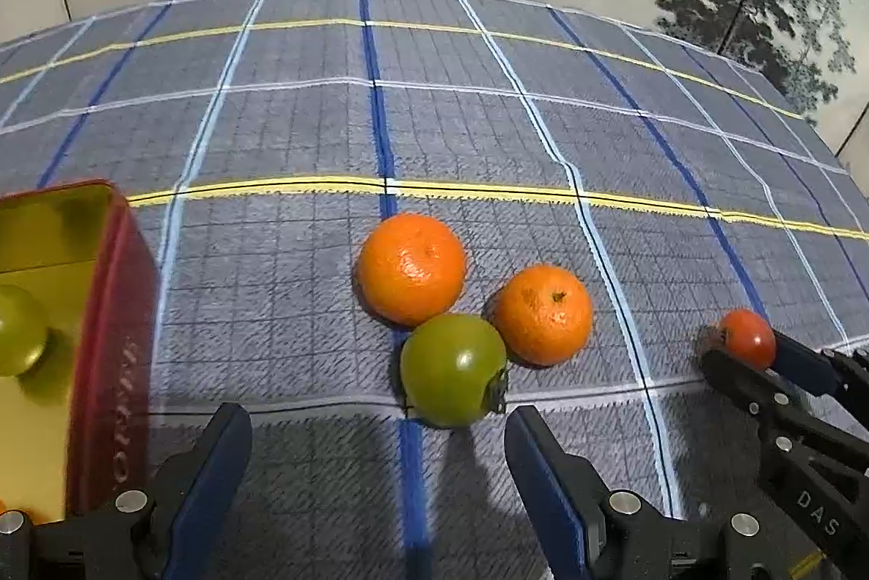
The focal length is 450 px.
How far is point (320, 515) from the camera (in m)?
0.131
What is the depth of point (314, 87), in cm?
27.0
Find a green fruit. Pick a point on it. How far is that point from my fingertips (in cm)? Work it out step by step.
Where the fingertips would meet: at (374, 408), depth ≈ 13.1 cm
Green fruit: at (453, 363), depth ≈ 13.2 cm
Ahead = object depth − fingertip depth = 13.2 − 13.1 = 0.1 cm
Right of the fingertips ≈ 2.4 cm
Down from the fingertips ≈ -1.3 cm
Distance = √(ahead² + right² + down²) = √(0.1² + 2.4² + (-1.3)²) = 2.7 cm
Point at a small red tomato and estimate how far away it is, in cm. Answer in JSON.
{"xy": [746, 332], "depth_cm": 14.8}
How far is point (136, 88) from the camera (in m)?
0.273
